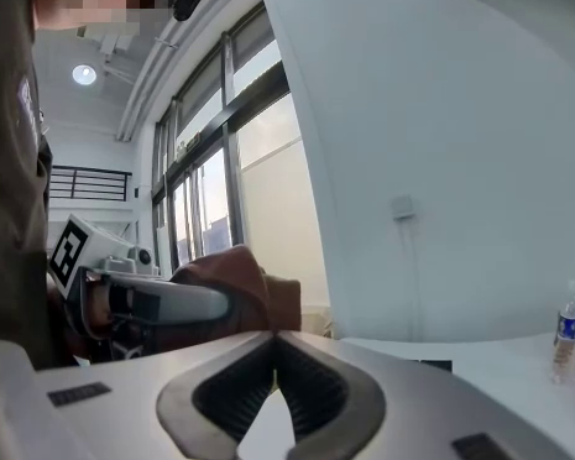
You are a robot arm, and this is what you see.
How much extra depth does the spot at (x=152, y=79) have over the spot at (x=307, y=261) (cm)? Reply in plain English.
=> 108cm, approximately.
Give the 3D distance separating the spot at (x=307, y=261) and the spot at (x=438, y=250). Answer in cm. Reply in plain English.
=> ~78cm
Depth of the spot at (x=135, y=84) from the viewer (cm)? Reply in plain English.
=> The spot at (x=135, y=84) sits about 223cm away.
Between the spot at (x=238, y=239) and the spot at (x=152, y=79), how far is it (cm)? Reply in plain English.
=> Straight line: 344cm.
